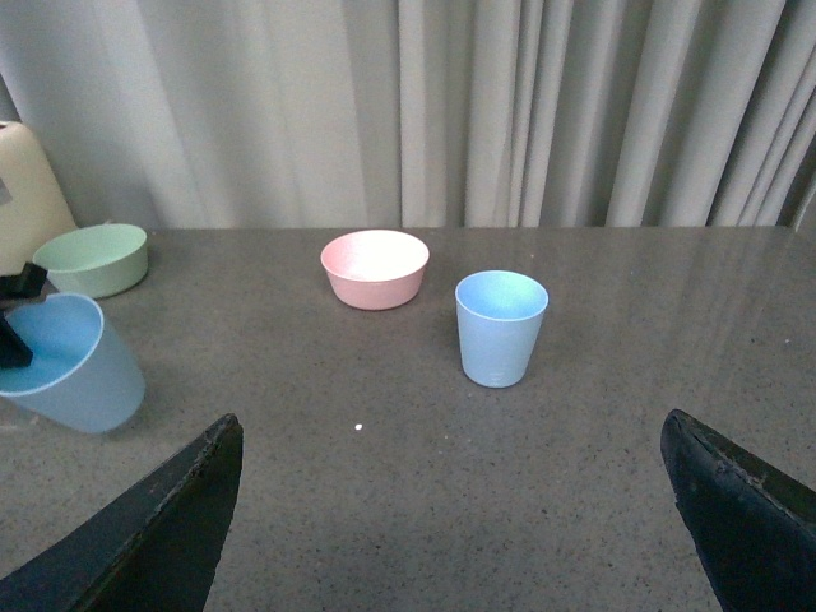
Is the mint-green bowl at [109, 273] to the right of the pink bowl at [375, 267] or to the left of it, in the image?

Left.

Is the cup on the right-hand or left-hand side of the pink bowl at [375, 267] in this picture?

Right.

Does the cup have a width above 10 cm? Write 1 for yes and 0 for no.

0

